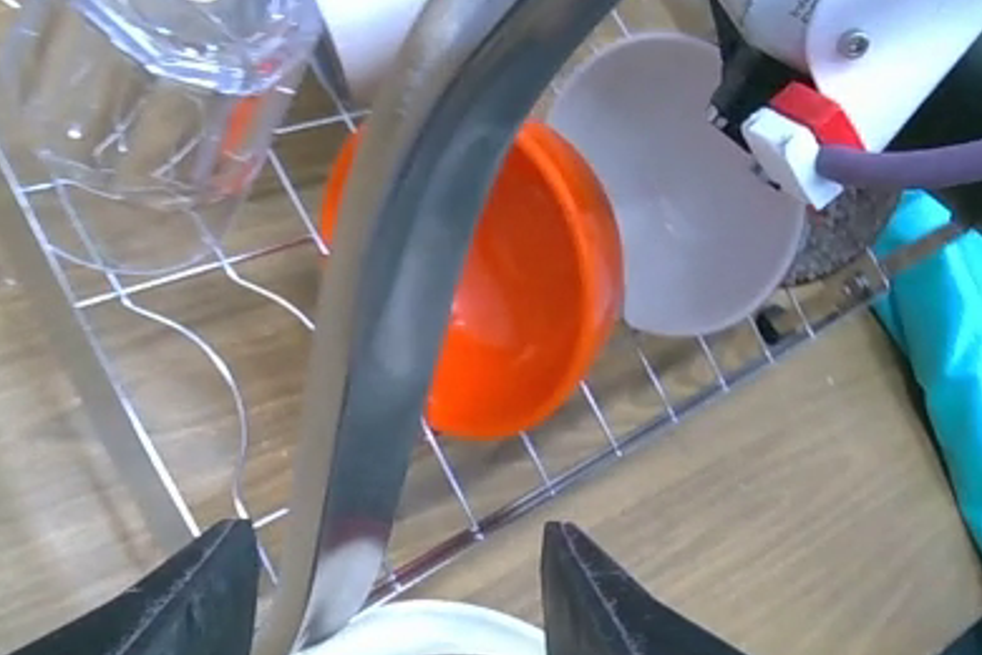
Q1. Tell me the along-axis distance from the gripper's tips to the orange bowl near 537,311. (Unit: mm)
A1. 147mm

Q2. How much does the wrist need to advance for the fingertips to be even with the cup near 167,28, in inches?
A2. 5.7in

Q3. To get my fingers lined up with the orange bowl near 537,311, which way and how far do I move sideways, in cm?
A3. Right by 3.8cm

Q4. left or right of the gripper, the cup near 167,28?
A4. Left

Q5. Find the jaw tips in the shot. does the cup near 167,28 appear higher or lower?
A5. Higher

